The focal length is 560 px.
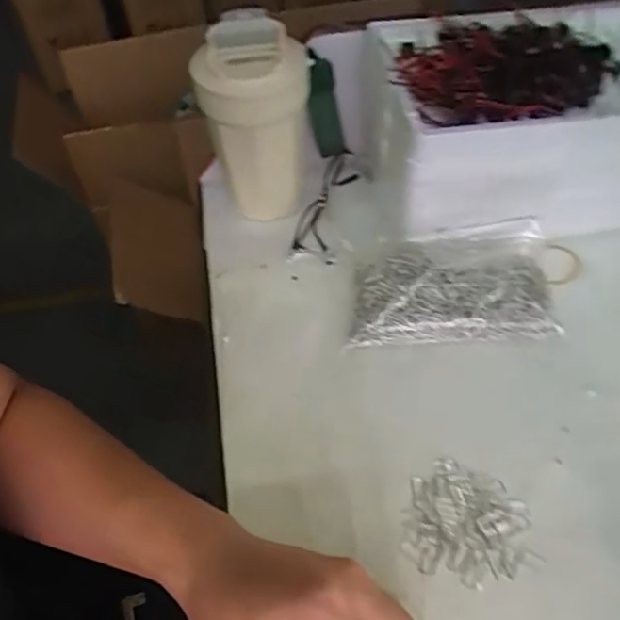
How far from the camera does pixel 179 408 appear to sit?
1.08 meters

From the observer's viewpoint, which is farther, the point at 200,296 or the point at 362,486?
the point at 200,296

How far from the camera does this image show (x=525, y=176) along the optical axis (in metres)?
0.40

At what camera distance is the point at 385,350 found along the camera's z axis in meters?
0.42

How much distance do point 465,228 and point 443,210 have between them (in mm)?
28

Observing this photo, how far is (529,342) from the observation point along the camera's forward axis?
16.32 inches

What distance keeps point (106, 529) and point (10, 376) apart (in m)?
0.15

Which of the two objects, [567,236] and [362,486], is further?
[567,236]

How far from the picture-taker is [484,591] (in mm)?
314

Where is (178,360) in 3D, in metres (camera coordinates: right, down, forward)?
(-0.246, 0.094, 1.049)

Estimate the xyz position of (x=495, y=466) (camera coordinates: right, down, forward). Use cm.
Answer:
(11.9, 10.1, 35.9)

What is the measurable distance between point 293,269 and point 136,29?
1.68 meters

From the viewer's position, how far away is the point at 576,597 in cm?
31.5

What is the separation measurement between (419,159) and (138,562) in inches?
12.34

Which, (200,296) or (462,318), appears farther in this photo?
(200,296)

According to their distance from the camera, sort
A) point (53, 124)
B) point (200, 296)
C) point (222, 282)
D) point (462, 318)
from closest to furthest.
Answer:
point (462, 318)
point (222, 282)
point (200, 296)
point (53, 124)

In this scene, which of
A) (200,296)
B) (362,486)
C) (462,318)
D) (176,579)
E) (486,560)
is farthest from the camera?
(200,296)

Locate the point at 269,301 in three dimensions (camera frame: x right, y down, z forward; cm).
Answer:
(-3.4, -0.7, 45.8)

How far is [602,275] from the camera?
463mm

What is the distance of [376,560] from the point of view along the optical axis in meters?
0.33

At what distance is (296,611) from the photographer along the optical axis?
0.24m

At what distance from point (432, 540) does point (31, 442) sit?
25.8cm

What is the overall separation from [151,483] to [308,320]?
16.8 cm
